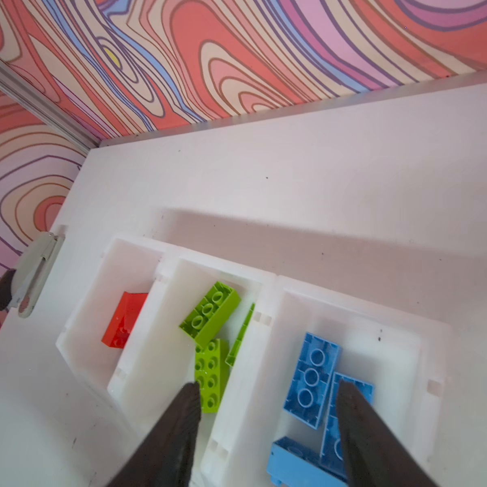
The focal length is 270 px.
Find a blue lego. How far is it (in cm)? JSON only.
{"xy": [307, 394], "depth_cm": 23.1}
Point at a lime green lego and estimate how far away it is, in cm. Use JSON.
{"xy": [210, 315], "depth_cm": 29.0}
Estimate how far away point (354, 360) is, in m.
0.24
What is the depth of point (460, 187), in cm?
26.5
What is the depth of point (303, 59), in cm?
37.3
